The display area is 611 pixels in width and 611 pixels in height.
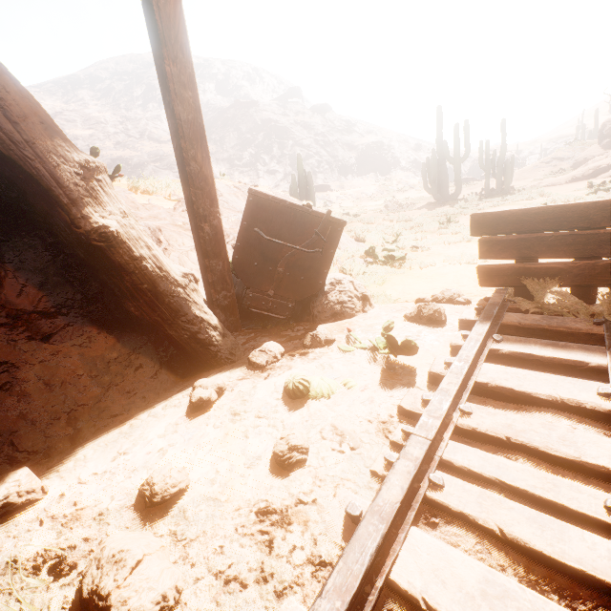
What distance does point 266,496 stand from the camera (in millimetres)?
1339

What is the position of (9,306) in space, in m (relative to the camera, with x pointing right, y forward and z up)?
(-1.65, 1.70, -0.01)

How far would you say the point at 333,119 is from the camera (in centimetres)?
5712

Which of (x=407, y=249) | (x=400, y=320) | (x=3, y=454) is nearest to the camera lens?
(x=3, y=454)

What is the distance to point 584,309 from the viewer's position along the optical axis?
2.13 metres

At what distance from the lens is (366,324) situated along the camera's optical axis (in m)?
3.03

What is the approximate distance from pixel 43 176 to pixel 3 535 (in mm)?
1660

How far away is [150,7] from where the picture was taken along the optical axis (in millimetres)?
2189

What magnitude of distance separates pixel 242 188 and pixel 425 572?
6582 millimetres

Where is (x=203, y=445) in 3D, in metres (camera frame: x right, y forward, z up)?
(-0.53, 1.60, -0.73)

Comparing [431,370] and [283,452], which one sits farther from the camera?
[431,370]

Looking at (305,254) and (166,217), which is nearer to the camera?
(305,254)

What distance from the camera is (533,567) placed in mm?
977

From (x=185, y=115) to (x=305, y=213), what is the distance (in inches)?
50.3

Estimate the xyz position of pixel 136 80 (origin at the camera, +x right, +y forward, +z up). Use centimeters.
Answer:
(-3802, 6894, 5073)

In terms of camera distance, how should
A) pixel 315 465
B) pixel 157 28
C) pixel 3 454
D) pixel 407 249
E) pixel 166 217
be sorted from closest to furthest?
pixel 315 465, pixel 3 454, pixel 157 28, pixel 166 217, pixel 407 249

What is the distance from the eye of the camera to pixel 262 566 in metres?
1.05

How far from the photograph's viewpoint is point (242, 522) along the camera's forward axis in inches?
48.6

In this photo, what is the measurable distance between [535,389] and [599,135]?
3159 cm

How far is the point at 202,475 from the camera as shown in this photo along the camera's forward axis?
1.48 metres

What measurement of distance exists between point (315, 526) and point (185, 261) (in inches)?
123

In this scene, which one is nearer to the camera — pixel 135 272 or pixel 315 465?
pixel 315 465

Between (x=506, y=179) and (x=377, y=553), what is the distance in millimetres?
20531
